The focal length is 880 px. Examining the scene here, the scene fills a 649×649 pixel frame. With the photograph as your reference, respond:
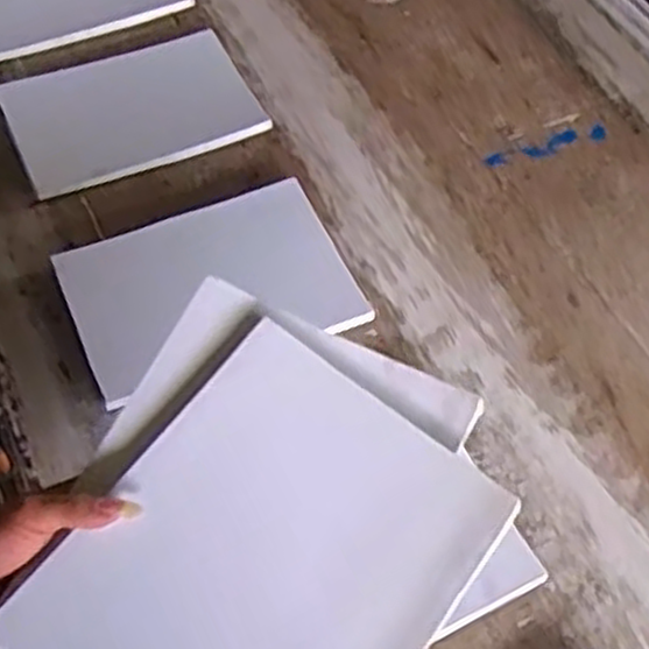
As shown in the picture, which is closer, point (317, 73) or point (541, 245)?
point (541, 245)

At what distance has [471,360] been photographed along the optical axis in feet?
2.75

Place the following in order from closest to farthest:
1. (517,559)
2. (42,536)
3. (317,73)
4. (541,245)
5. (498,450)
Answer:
(42,536) → (517,559) → (498,450) → (541,245) → (317,73)

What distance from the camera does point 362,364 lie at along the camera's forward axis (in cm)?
61.8

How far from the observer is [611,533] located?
29.93 inches

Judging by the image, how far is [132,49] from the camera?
1.00 meters

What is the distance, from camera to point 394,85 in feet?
3.30

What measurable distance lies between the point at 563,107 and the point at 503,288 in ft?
0.90

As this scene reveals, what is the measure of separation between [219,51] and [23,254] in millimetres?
353

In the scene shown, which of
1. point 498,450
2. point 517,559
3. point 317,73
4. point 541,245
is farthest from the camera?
point 317,73

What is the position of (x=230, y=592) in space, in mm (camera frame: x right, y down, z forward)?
(-60, 167, 571)

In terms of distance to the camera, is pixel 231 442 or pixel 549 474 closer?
pixel 231 442

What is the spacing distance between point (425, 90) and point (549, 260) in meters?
0.26

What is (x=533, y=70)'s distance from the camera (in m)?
1.04

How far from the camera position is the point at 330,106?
0.99 m

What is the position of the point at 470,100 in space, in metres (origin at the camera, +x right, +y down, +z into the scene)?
(0.169, -0.262, 1.005)

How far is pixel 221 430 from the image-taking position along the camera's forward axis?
1.963 feet

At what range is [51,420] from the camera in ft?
2.55

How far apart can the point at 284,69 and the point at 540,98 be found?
0.30 m

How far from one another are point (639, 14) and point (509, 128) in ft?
0.83

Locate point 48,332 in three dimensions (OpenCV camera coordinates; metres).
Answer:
(-0.255, 0.005, 0.807)

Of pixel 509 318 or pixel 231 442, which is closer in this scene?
pixel 231 442

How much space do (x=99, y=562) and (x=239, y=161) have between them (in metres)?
0.49
